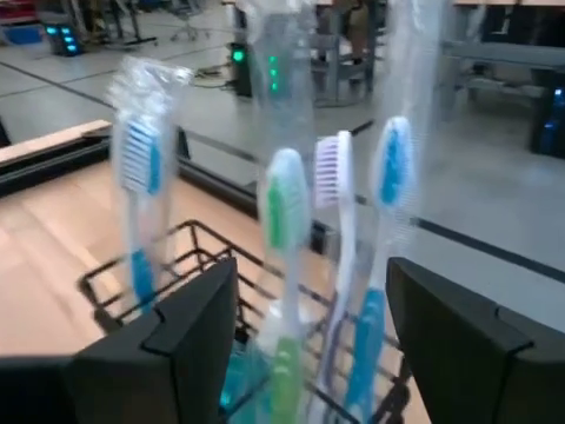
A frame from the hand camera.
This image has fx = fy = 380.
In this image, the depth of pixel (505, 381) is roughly 0.061 meters.
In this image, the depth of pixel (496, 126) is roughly 2.705 meters.
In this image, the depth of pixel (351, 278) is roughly 0.154 meters.
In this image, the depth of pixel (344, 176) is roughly 0.155 meters.
